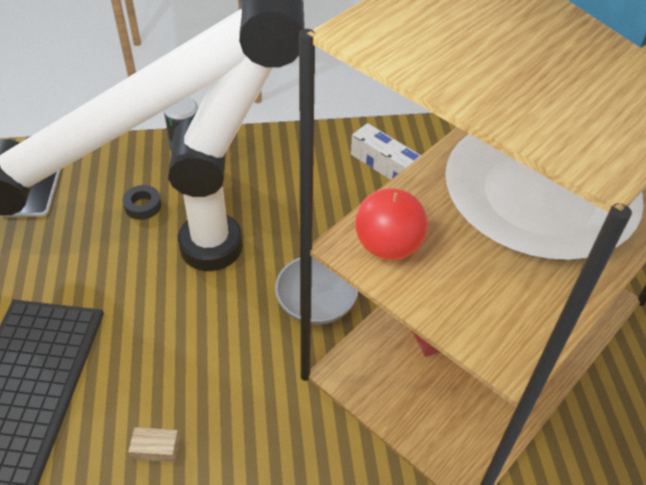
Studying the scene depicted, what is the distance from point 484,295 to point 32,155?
601 mm

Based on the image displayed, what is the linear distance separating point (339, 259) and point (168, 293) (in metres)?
0.385

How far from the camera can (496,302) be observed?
2.379 feet

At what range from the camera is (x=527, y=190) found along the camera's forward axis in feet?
2.697

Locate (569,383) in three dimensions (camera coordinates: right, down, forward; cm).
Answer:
(32.6, 18.6, 96.4)

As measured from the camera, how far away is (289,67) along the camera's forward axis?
2519 millimetres

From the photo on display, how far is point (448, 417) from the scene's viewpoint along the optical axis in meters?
0.929

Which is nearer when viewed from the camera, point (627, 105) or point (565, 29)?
point (627, 105)

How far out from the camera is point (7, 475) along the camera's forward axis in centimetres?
85.8

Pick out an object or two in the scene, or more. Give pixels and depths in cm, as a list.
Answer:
- bowl (324, 293): 105.4 cm
- keyboard (17, 397): 92.3 cm
- block (154, 445): 88.0 cm

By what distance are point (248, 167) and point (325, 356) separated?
39.0cm

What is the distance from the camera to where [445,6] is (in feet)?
1.954

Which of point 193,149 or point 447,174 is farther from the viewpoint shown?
point 193,149

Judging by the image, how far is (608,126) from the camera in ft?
1.650

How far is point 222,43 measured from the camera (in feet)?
2.661

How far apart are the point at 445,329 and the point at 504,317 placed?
6.1 centimetres

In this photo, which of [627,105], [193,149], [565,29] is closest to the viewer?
[627,105]

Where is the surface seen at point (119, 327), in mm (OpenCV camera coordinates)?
(-282, 118, 1014)
